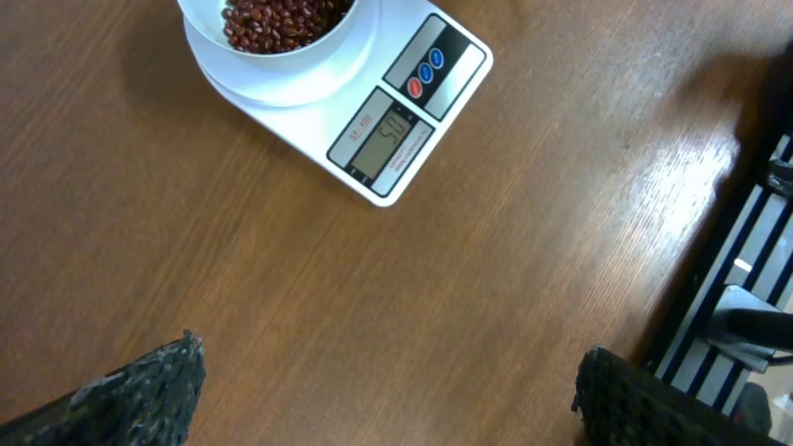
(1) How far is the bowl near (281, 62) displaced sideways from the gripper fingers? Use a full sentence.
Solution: With respect to the gripper tips, the lateral displacement of the bowl near (281, 62) is 7.3 cm to the left.
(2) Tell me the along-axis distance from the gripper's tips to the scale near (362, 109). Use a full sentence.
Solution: The axial distance from the jaws to the scale near (362, 109) is 23.9 cm.
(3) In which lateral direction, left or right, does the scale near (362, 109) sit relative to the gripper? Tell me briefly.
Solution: Measured against the claw, the scale near (362, 109) lies left.
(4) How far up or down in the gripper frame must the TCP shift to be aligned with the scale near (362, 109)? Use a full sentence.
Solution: In the tool frame, the up-or-down offset from the tool line to the scale near (362, 109) is 1.6 cm up.
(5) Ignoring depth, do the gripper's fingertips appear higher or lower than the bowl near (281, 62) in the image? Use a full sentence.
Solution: In the image, the gripper's fingertips appear lower than the bowl near (281, 62).
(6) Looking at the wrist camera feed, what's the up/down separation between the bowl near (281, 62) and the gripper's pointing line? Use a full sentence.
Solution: The vertical component of the bowl near (281, 62)'s offset from the gripper axis, in the wrist image, is 5.2 cm up.
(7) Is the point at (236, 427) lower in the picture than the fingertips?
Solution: Yes.
